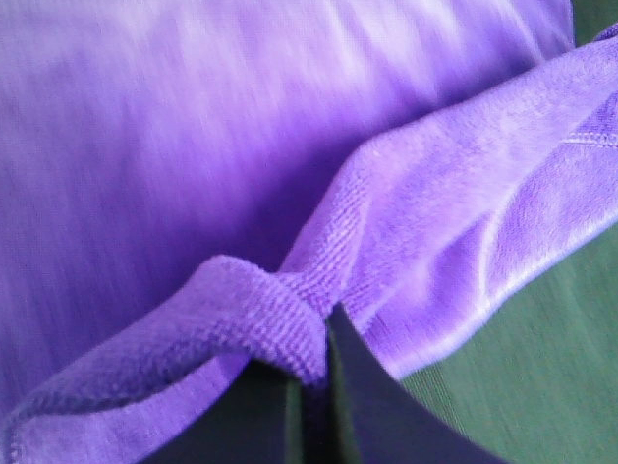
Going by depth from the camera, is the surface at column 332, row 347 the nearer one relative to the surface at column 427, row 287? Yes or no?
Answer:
yes
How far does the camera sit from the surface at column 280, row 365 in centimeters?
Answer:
8.7
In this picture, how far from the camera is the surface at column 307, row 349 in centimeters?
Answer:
9.2
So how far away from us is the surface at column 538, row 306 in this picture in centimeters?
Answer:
20.2
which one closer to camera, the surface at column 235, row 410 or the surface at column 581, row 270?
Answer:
surface at column 235, row 410
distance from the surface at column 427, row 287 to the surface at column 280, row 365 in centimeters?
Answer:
9.4
